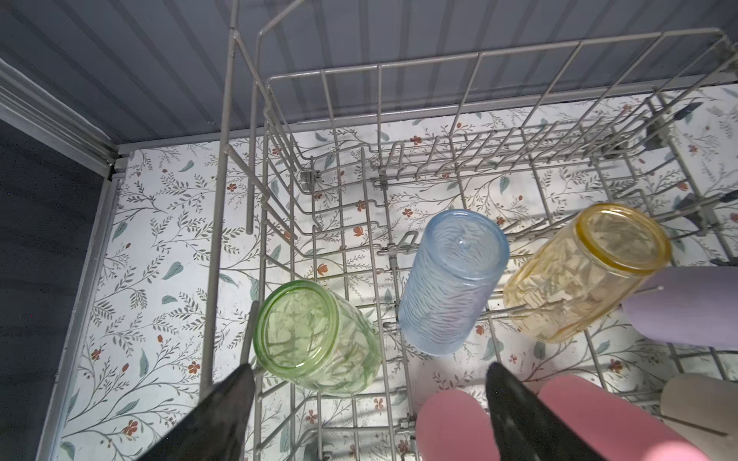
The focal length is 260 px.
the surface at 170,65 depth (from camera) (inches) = 14.4
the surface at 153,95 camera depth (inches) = 15.9
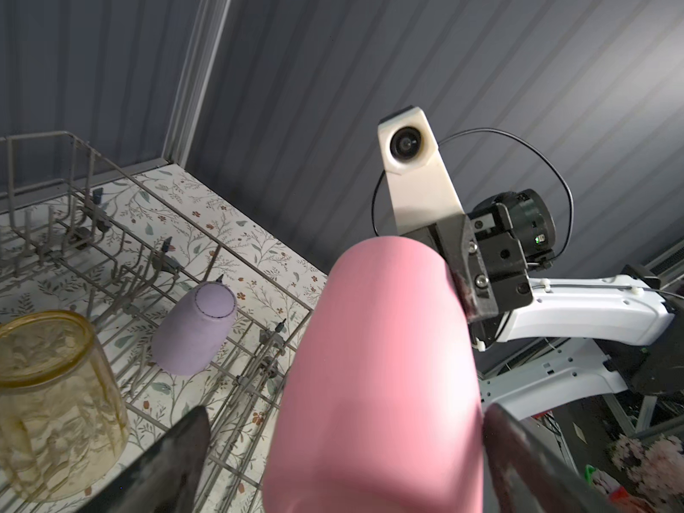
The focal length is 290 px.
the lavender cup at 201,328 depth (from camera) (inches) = 12.6
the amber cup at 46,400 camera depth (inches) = 7.5
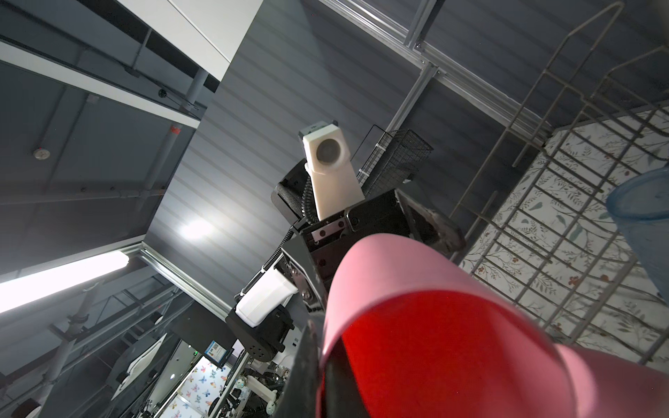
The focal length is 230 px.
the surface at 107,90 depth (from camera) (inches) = 53.4
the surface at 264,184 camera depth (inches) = 31.2
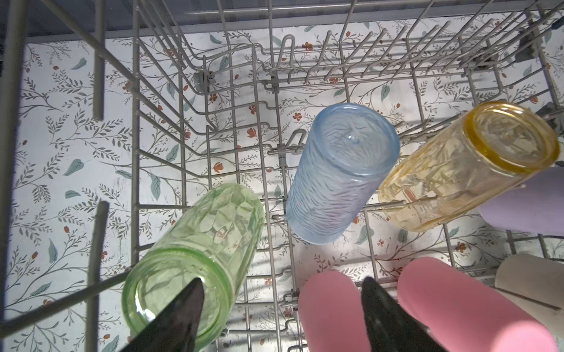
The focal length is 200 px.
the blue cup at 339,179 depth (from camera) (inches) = 5.5
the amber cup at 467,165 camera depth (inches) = 6.2
